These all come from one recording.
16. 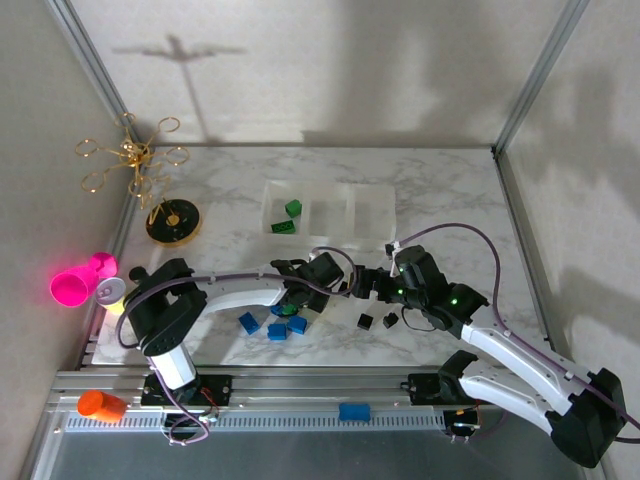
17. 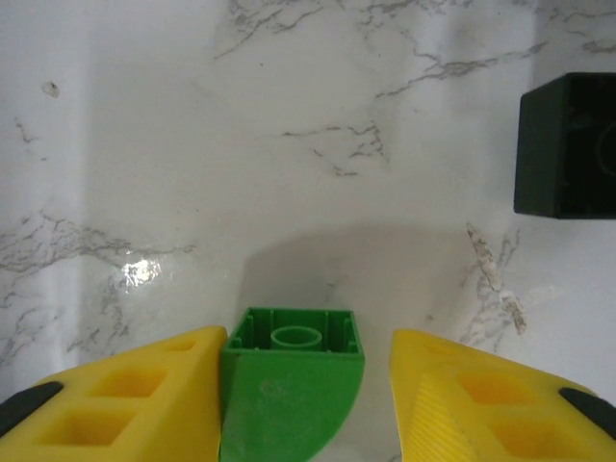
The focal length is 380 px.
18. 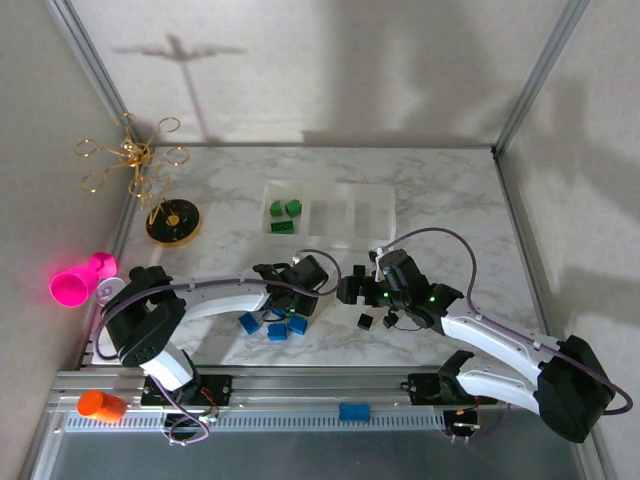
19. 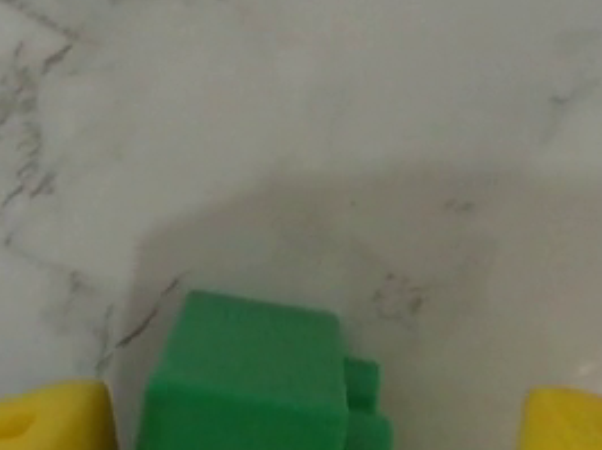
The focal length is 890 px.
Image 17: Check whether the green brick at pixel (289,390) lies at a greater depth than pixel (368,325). no
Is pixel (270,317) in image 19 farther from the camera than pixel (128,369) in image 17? yes
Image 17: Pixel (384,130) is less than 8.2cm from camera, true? no
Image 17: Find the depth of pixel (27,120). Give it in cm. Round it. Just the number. 11
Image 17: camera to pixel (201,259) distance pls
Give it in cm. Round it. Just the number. 11
